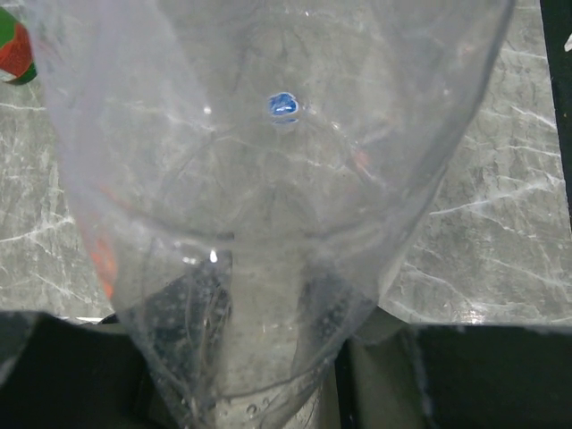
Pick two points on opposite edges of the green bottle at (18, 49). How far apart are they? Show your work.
True size ≈ 6.0 cm
Edges: (18, 21), (18, 84)
Apparent size = 84 - 21 = 63 px
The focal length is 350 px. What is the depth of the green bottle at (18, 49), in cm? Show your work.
Distance from the camera = focal length × true size / apparent size = 350 × 6.0 / 63 = 33.3 cm
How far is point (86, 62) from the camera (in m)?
0.354
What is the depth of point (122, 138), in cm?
33.1
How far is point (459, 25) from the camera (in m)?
0.284
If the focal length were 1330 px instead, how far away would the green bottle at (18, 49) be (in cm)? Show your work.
Distance from the camera = focal length × true size / apparent size = 1330 × 6.0 / 63 = 126.7 cm
